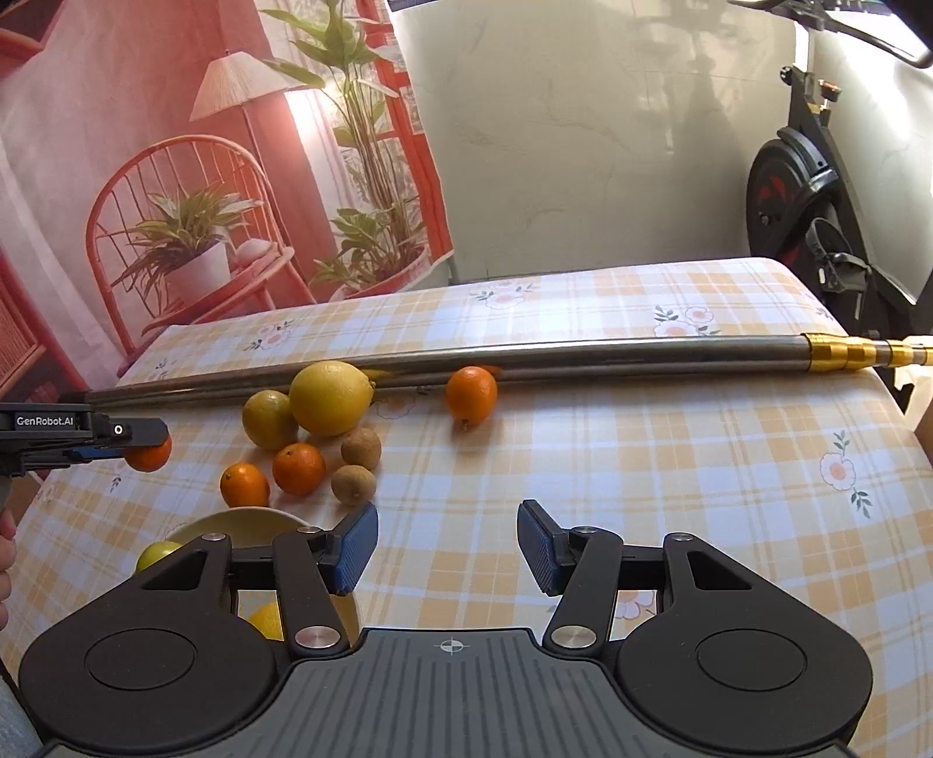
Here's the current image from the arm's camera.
Q: If the orange at (299, 467) were pushed directly toward the centre of the photo, which way would it move in the image, right or left?
A: Right.
Q: If arms enter from the left and right edges of the photo and the nearer arm always does the grasp, should the left arm take the orange at (299, 467)?
A: Yes.
